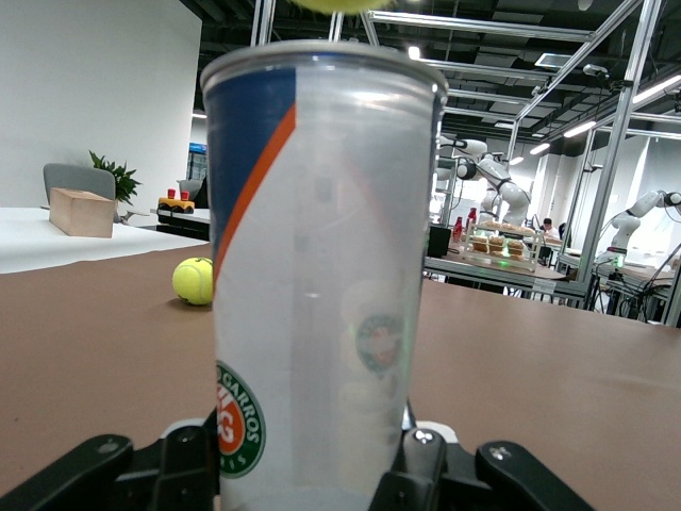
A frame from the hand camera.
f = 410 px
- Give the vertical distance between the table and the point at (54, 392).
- Its height is 0 millimetres.
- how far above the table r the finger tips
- The drop is 88 millimetres.
